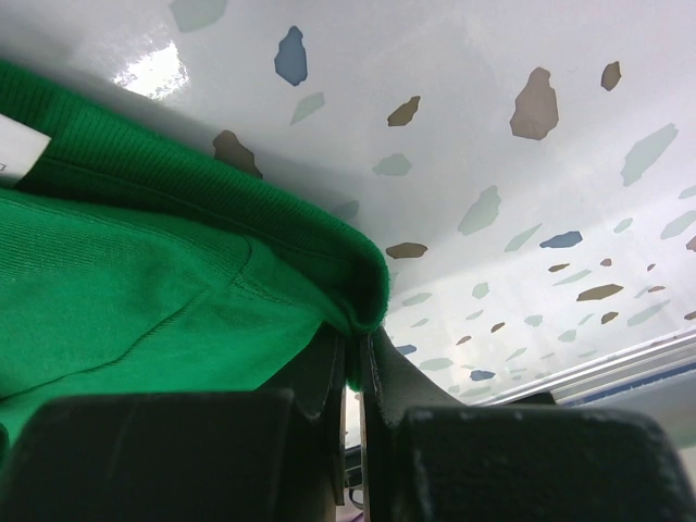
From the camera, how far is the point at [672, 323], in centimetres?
Around 23.7 centimetres.
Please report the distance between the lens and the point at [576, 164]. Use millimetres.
Around 121 millimetres.
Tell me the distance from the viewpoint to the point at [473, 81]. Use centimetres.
Around 9.4 centimetres.
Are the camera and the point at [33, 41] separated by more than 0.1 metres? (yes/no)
No.
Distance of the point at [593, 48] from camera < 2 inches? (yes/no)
No.
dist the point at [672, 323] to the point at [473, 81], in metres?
Around 0.221 metres.
